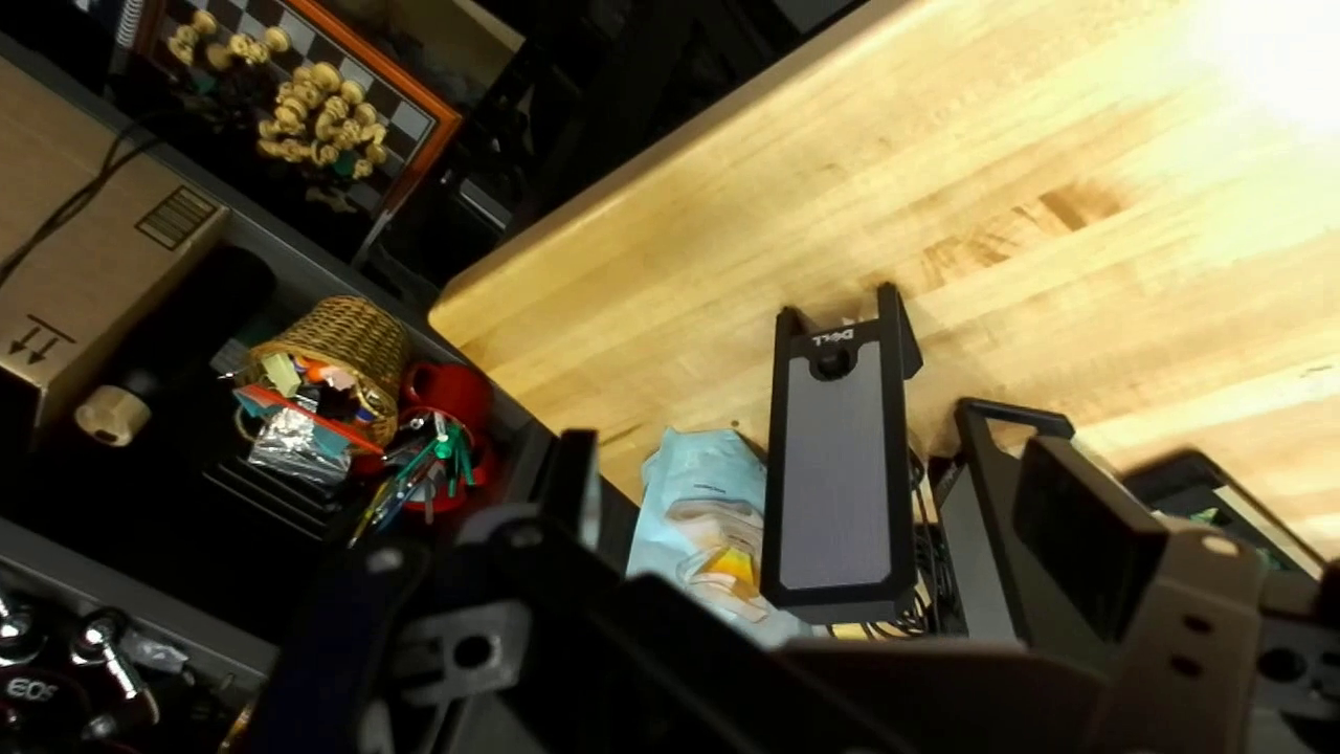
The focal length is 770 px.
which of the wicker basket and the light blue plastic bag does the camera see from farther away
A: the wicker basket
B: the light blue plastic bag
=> A
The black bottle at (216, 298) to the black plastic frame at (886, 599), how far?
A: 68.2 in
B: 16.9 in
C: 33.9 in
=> C
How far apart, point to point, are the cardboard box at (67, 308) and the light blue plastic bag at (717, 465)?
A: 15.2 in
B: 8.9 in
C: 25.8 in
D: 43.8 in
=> C
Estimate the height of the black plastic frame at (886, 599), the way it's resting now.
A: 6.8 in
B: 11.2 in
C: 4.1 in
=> A
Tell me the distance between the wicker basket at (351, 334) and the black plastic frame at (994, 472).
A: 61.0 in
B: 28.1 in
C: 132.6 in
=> B
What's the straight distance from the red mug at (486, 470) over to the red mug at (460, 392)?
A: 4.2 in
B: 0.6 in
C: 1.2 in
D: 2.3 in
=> A
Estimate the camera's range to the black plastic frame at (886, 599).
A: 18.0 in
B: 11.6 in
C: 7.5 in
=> B
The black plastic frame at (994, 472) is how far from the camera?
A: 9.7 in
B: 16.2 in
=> B
